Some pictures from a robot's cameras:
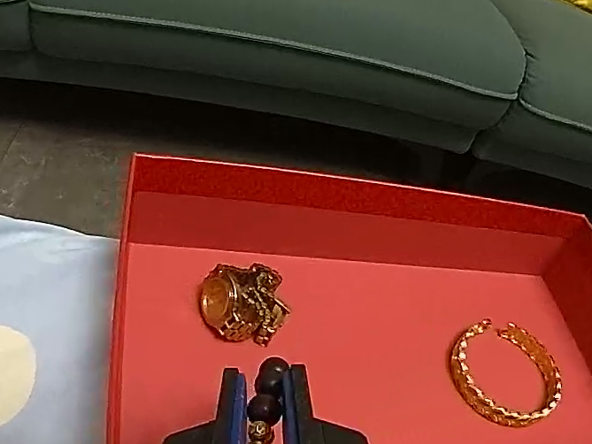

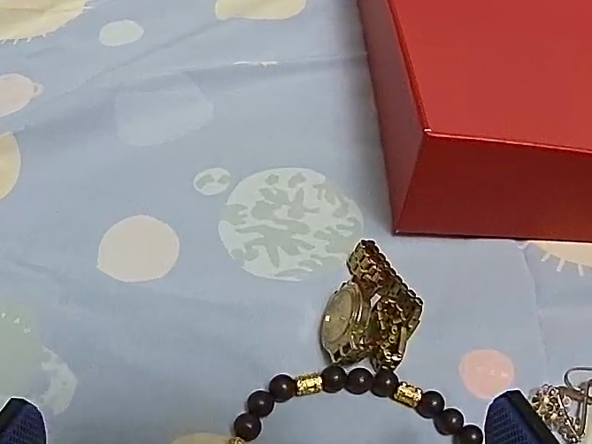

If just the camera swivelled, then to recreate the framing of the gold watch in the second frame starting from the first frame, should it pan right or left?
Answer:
left
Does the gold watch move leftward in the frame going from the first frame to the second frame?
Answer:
no
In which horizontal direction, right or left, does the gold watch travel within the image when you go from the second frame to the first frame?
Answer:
left
